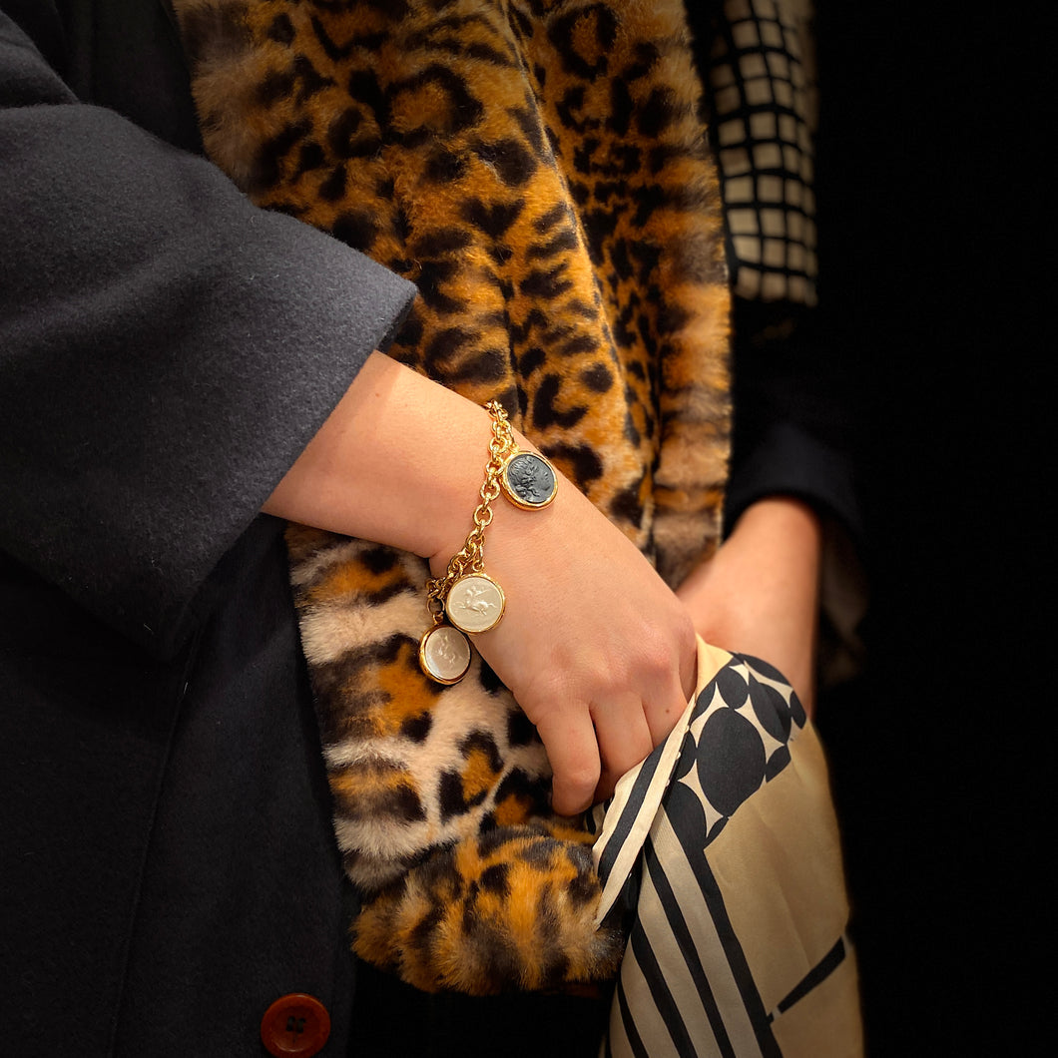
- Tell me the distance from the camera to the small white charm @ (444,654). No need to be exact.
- 36 cm.
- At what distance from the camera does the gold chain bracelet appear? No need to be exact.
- 36 cm.
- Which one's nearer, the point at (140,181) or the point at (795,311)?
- The point at (140,181).
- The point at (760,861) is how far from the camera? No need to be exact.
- 36 cm.
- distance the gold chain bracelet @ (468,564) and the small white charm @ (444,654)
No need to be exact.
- 3 cm.
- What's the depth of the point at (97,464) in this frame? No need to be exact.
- 32 cm.
